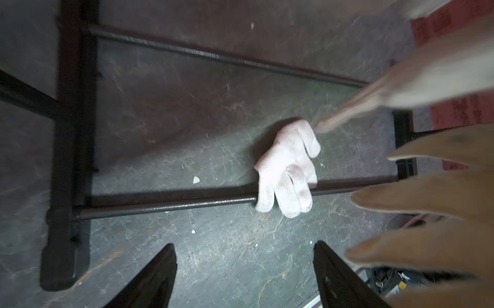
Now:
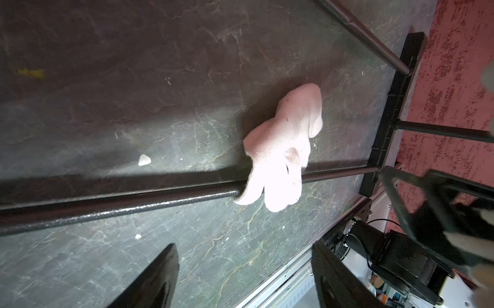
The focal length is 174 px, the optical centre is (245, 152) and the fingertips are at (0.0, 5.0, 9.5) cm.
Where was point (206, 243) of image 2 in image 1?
[240, 246]
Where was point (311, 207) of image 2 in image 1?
[339, 224]
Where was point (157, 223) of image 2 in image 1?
[204, 223]
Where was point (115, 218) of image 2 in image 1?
[180, 215]
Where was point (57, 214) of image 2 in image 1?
[147, 205]
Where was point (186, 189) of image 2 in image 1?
[220, 196]
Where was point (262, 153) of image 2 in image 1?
[263, 166]
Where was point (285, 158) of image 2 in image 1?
[287, 171]
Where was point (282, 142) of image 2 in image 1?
[279, 158]
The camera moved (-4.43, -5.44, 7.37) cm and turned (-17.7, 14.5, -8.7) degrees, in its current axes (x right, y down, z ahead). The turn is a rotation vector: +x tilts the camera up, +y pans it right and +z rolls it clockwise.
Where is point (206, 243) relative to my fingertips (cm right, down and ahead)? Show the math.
Match in image 1: (240, 246)
Lens distortion: small
Corrected for the turn = (240, 246) rotated by (17.7, -14.5, 8.7) degrees = (188, 183)
Parallax in y = 183 - 243 = -60 px
Pixels from centre = 183 - 152 = 31 px
Depth = (focal length · move down - pixels from centre · move ahead) / parallax = (174 · (-5.44) - 31 · 7.37) / (-60) = (-946.56 - 228.47) / (-60) = -1175.03 / (-60) = 19.6 cm
Right of the camera ≈ -4.4 cm
Down from the camera ≈ 9.7 cm
Offset = (right, down, depth) - fingertips = (-4.4, 9.7, 19.6) - (0.0, 5.0, 9.5) = (-4.4, 4.7, 10.1) cm
Would the fingertips close on that exact spot? no
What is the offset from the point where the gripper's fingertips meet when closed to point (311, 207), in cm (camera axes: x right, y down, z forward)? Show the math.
Match in image 1: (339, 224)
Lens distortion: small
Corrected for the turn = (339, 224) rotated by (17.7, -14.5, 8.7) degrees = (277, 171)
Parallax in y = 171 - 207 = -36 px
Pixels from centre = 171 - 152 = 19 px
Depth = (focal length · move down - pixels from centre · move ahead) / parallax = (174 · (-5.44) - 19 · 7.37) / (-36) = (-946.56 - 140.03) / (-36) = -1086.59 / (-36) = 30.2 cm
Right of the camera ≈ 11.7 cm
Down from the camera ≈ 8.9 cm
Offset = (right, down, depth) - fingertips = (11.7, 8.9, 30.2) - (0.0, 5.0, 9.5) = (11.7, 3.9, 20.7) cm
Would the fingertips close on that exact spot? no
